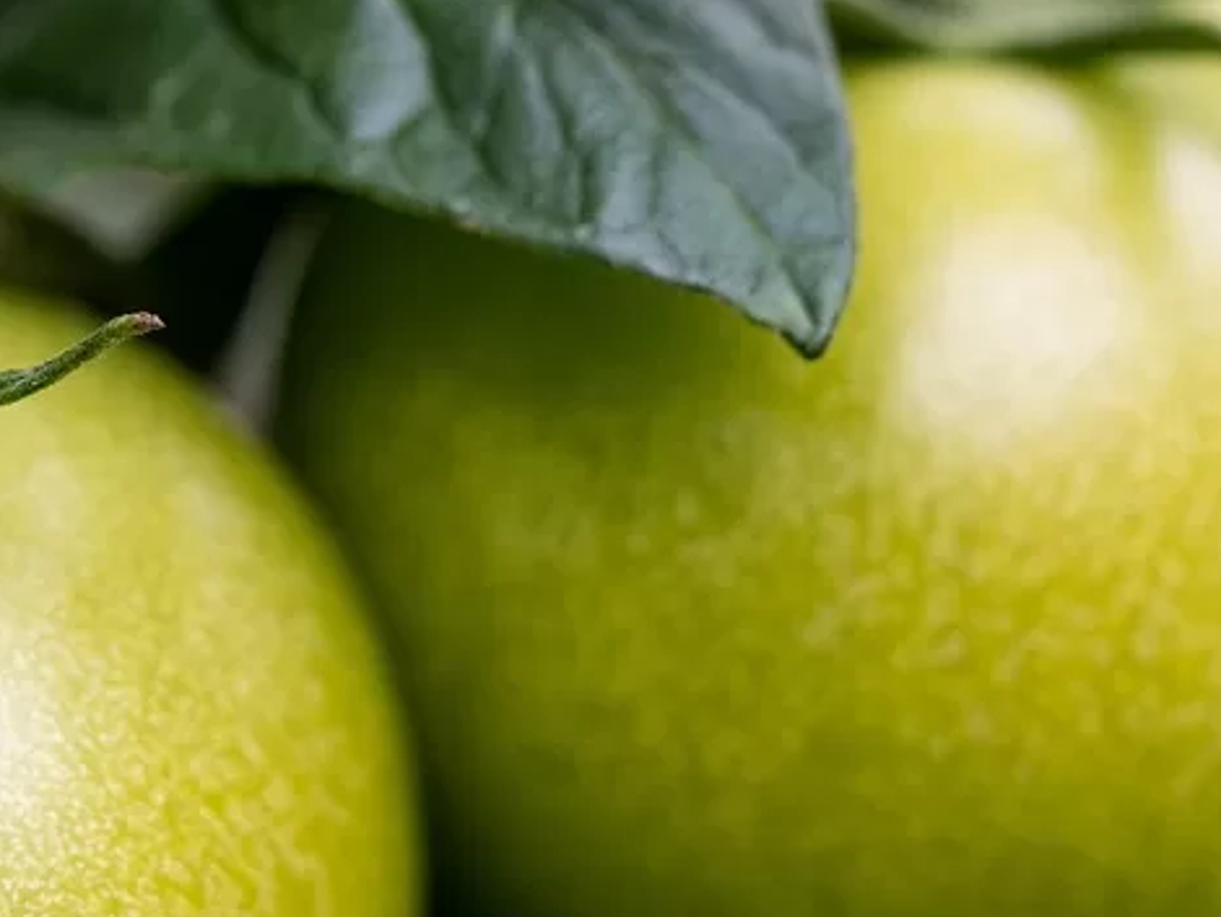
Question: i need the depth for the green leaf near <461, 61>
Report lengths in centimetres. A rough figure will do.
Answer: approx. 20 centimetres

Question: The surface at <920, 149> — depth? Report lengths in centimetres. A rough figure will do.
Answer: approx. 21 centimetres

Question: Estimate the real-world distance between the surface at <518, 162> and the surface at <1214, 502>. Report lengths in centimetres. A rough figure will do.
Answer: approx. 4 centimetres

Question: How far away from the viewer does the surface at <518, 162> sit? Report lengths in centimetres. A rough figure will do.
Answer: approx. 19 centimetres

